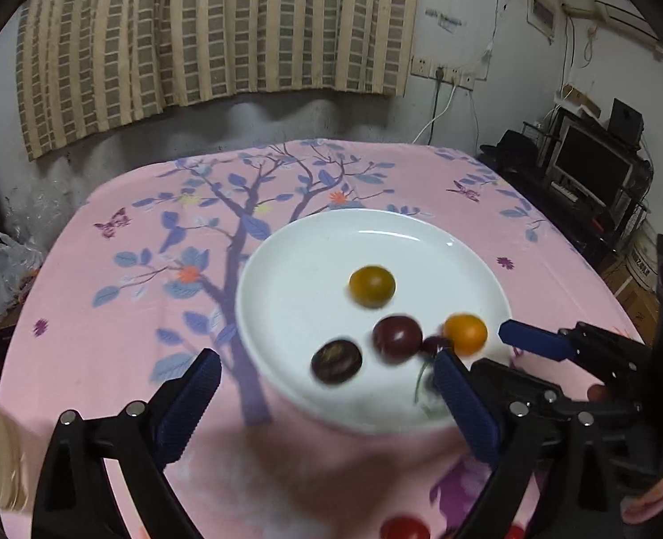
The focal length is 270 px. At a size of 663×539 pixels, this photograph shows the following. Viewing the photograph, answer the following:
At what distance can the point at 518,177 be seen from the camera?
3.123ft

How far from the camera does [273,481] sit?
0.464ft

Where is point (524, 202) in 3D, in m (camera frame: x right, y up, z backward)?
(0.391, 0.139, -0.444)

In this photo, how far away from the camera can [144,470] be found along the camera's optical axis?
0.039 m

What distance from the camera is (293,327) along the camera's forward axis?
231mm

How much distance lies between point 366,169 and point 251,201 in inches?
9.01

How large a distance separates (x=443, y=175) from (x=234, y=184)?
1.308ft

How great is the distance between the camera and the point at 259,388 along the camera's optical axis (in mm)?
192

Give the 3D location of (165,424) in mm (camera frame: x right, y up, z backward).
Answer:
(-49, -45, -60)

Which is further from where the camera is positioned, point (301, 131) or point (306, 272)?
point (301, 131)

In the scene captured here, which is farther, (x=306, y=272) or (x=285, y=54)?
(x=285, y=54)

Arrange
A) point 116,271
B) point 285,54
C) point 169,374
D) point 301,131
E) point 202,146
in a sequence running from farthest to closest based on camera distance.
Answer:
1. point 301,131
2. point 202,146
3. point 285,54
4. point 116,271
5. point 169,374

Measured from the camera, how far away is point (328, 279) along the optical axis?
0.903 feet

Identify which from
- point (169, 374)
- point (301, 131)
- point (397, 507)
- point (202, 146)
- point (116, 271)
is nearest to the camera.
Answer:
point (397, 507)

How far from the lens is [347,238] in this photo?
1.035ft

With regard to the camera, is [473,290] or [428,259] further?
[428,259]

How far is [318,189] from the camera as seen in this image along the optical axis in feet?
1.291

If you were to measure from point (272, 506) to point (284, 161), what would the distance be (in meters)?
0.482

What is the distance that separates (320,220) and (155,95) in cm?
64.8

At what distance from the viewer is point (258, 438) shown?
0.537 feet

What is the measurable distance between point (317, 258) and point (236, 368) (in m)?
0.143

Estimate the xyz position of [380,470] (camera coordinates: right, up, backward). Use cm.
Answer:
(3.5, -13.9, -15.1)

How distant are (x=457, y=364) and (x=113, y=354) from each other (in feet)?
0.891
